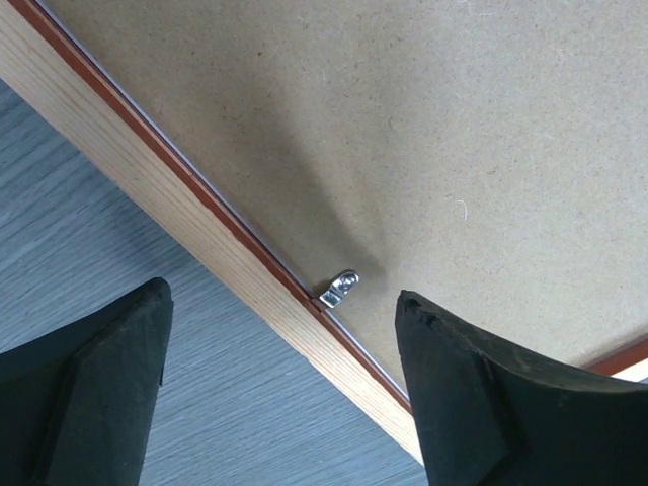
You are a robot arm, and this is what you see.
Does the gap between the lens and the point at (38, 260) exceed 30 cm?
no
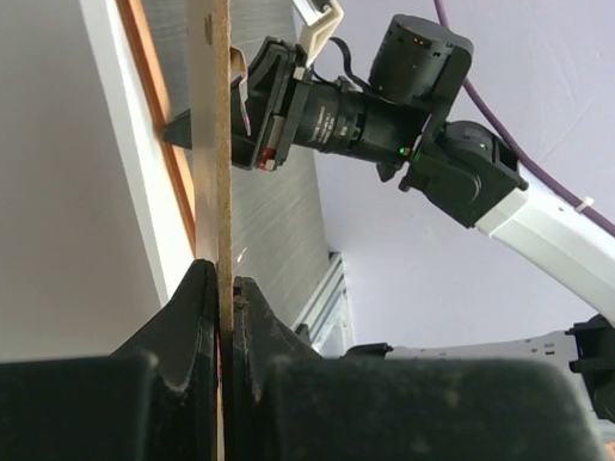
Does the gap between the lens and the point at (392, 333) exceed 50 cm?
yes
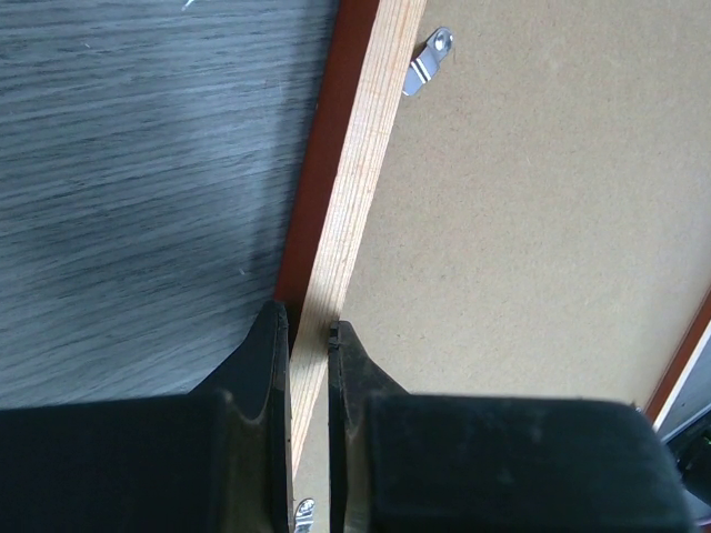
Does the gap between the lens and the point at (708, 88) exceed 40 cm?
no
